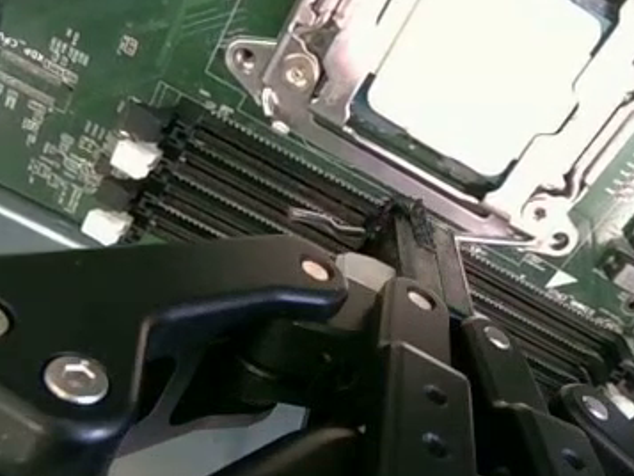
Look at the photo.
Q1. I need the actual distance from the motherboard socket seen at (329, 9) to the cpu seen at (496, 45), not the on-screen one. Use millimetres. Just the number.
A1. 38

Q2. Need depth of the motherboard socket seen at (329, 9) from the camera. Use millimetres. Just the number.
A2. 161

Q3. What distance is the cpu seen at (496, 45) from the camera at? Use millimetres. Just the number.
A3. 159

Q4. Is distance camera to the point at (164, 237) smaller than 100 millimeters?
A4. nope

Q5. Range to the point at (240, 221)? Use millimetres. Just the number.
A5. 190

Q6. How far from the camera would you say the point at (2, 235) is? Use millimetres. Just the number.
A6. 184

